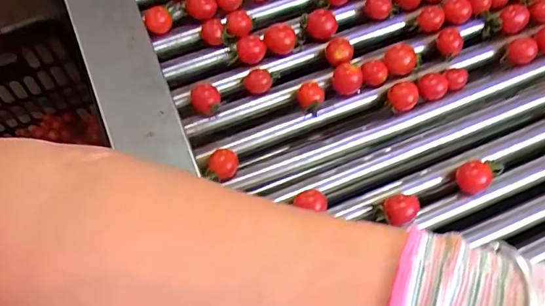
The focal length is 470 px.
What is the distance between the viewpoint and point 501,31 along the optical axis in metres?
0.48

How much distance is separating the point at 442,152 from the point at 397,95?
0.07 metres

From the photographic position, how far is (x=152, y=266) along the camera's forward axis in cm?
19.6

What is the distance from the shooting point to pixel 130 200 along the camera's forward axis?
0.21 meters

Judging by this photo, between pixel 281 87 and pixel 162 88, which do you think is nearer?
pixel 162 88

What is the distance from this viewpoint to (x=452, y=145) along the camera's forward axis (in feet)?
1.47

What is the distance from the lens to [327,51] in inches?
18.39

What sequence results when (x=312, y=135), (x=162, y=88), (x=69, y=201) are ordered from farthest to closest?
1. (x=312, y=135)
2. (x=162, y=88)
3. (x=69, y=201)

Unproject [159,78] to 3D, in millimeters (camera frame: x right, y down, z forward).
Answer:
(-97, -64, 399)

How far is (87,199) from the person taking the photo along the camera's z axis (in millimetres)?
206

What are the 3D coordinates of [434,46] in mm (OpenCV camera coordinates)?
(166, -109, 477)

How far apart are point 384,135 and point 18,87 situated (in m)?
0.70

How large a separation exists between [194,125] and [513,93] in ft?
1.04

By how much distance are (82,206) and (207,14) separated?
0.32 meters

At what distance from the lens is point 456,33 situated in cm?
46.6

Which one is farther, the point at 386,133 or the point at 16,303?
the point at 386,133

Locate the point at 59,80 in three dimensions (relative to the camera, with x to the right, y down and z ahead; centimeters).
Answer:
(-39.8, -13.6, 87.1)

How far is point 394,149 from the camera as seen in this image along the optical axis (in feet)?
1.44

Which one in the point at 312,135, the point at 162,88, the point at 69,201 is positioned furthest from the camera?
the point at 312,135

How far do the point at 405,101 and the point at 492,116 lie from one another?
0.09 meters

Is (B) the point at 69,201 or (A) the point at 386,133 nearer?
(B) the point at 69,201

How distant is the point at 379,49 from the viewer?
1.548 feet

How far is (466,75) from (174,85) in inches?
11.52
